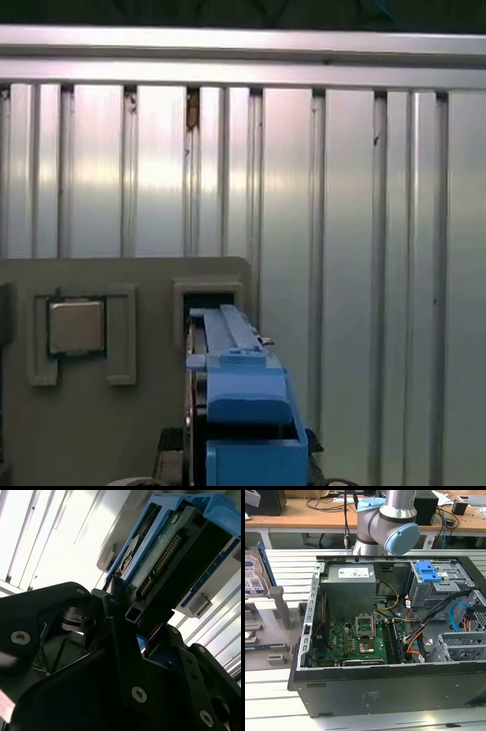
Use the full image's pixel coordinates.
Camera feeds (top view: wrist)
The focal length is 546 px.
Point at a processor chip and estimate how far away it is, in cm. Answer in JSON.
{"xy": [75, 325], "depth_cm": 32.6}
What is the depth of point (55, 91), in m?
0.344
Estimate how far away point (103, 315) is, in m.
0.330
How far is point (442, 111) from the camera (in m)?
0.352
